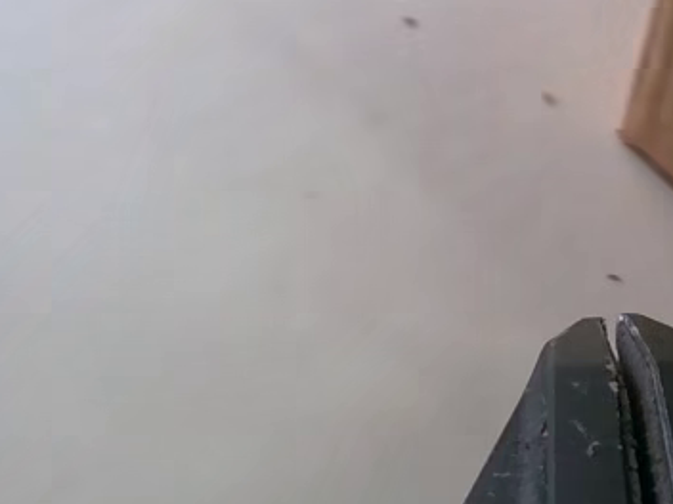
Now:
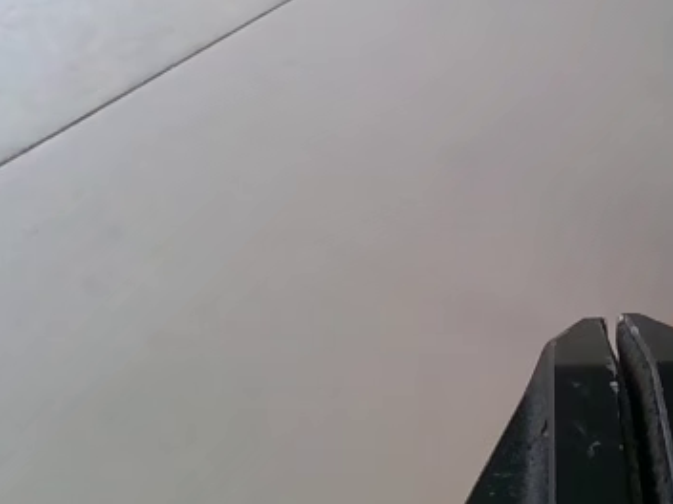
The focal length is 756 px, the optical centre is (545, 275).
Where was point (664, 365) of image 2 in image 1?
on the gripper
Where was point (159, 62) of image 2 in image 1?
out of view
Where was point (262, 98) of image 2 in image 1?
out of view
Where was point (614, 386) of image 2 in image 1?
on the gripper
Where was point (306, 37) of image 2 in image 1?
out of view
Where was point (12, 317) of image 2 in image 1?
out of view
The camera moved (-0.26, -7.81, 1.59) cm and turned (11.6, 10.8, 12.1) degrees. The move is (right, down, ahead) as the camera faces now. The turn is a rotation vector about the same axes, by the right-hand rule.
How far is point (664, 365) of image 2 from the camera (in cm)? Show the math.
Match in image 1: it moves with the camera, so can't triangulate
Estimated depth ≈ 7.4 cm
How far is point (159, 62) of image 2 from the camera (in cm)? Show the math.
Match in image 1: out of view, so can't triangulate
Estimated depth ≈ 22.6 cm
